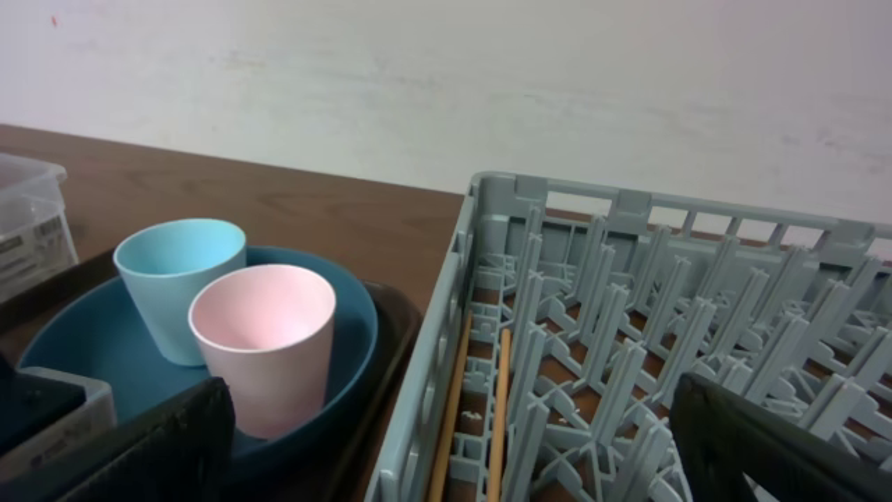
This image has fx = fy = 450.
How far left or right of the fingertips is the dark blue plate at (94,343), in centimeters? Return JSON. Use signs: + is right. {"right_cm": -22.8}
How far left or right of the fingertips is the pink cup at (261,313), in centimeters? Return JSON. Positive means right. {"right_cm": -11.9}
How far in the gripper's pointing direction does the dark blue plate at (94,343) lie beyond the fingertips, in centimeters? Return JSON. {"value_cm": 16.6}
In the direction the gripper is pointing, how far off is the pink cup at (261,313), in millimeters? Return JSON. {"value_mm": 179}
